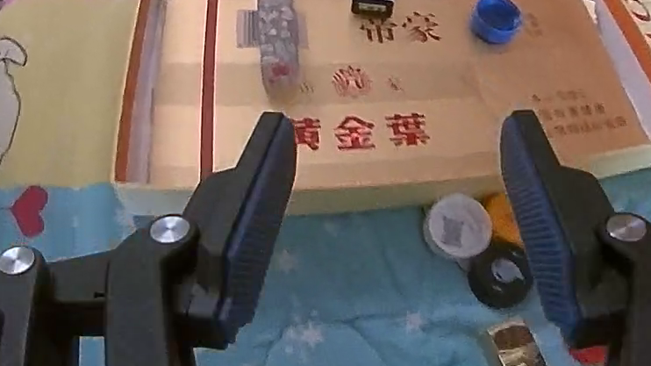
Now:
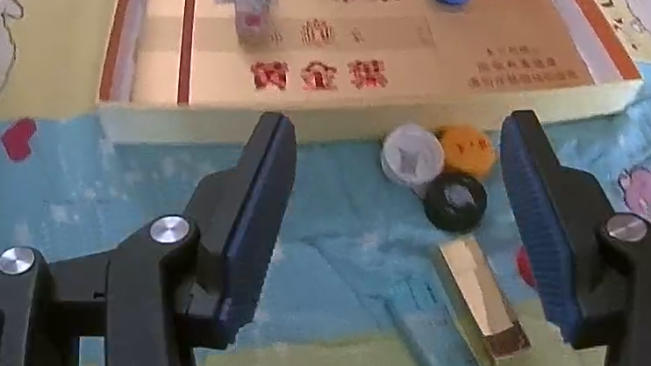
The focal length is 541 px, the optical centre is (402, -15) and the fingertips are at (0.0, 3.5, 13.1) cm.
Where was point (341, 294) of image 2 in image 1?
out of view
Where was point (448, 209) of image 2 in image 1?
[495, 286]
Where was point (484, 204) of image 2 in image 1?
[533, 278]
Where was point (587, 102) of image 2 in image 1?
[639, 159]
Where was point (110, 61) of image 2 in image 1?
[126, 117]
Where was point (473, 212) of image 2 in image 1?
[520, 288]
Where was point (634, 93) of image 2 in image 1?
out of view
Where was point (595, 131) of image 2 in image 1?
[644, 186]
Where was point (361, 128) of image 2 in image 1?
[402, 194]
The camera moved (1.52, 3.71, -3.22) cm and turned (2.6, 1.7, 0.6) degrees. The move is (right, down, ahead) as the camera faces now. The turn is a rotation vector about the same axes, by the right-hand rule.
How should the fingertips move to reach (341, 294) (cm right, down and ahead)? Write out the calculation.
Same point in image 1: out of view, so can't triangulate
Depth ~ 20.4 cm
Right of the camera ~ -2.6 cm
Down from the camera ~ 13.3 cm
Offset = (right, down, depth) - fingertips = (-2.6, 13.3, 20.4) - (0.0, 3.5, 13.1) = (-2.6, 9.8, 7.3) cm
Would the fingertips close on that exact spot? no
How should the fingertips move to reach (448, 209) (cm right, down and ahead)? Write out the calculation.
Same point in image 1: (495, 286)
Lens distortion: too large to triangulate
Depth ~ 23.6 cm
Right of the camera ~ 2.1 cm
Down from the camera ~ 10.4 cm
Offset = (right, down, depth) - fingertips = (2.1, 10.4, 23.6) - (0.0, 3.5, 13.1) = (2.1, 6.9, 10.5) cm
Would the fingertips close on that exact spot? no
